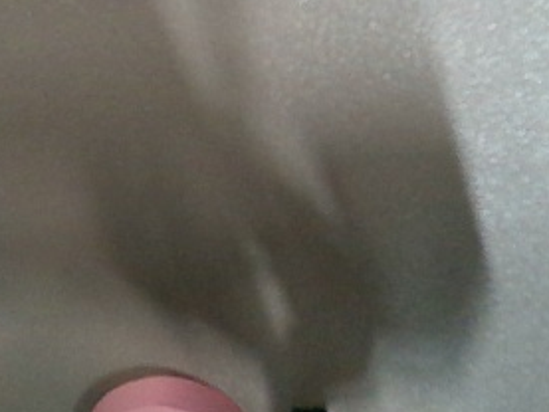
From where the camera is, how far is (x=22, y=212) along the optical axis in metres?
0.123

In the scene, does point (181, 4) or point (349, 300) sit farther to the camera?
point (349, 300)

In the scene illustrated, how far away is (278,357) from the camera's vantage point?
14.1cm

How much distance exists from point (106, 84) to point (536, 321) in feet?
0.273

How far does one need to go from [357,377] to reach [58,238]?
60 millimetres

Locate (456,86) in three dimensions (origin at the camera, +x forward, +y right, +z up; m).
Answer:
(0.115, 0.026, 0.018)

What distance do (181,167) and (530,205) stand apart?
0.055 m

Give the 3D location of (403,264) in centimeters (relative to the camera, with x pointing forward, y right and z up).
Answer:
(13.1, 2.1, -0.9)

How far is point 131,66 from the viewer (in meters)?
0.111

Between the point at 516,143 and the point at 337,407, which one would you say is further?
the point at 337,407

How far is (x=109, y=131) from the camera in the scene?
116 mm

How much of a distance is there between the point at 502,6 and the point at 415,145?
24mm

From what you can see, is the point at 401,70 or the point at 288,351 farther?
the point at 288,351

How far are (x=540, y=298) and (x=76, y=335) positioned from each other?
80mm

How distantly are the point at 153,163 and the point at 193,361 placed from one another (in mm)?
41

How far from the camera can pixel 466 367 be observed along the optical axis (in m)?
0.143

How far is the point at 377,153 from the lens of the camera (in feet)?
0.394

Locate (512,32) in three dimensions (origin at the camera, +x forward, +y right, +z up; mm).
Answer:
(111, 33, 24)

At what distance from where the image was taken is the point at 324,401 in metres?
0.147

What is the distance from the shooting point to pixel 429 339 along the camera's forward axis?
140 millimetres

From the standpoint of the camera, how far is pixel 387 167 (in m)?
0.121
